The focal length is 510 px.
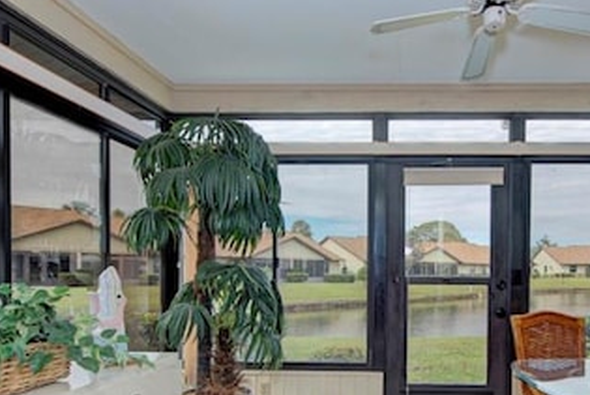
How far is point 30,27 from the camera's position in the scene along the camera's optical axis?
295 centimetres

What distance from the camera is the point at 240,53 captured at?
356cm

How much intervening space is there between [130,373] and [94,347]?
0.29 metres

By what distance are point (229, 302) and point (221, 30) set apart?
5.15 ft

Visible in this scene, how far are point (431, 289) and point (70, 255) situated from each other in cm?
232

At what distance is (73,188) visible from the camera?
10.5ft

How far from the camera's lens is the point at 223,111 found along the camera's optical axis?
421cm

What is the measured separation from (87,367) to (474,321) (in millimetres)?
2594

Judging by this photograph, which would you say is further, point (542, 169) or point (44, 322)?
point (542, 169)

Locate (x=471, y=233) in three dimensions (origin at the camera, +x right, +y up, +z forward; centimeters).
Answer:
(133, -26, 366)

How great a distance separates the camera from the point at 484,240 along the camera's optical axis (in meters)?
3.63

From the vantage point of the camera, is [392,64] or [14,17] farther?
[392,64]

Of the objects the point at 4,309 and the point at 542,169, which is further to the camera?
the point at 542,169

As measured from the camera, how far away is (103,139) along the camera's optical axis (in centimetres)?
349

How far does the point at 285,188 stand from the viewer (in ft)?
13.4

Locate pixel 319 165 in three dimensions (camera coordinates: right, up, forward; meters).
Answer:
(0.22, 0.22, 4.04)

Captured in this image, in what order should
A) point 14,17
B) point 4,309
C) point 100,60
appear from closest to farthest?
point 4,309, point 14,17, point 100,60

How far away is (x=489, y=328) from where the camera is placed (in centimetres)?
353

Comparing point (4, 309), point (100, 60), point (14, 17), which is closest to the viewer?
point (4, 309)

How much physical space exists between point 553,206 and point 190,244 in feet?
9.02

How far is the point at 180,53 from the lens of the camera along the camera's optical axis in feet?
12.0

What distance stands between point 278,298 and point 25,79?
159 cm

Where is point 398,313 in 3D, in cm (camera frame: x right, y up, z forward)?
(78, -88, 369)
